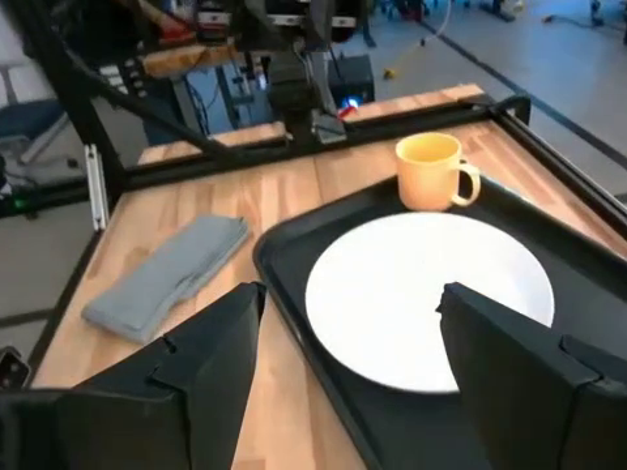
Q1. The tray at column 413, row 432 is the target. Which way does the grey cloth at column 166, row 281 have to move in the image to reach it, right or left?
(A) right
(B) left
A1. (A)

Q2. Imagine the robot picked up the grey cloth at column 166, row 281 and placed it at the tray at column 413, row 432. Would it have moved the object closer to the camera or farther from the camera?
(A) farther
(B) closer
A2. (B)

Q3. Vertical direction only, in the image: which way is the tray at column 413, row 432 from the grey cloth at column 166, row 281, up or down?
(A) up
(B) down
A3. (B)

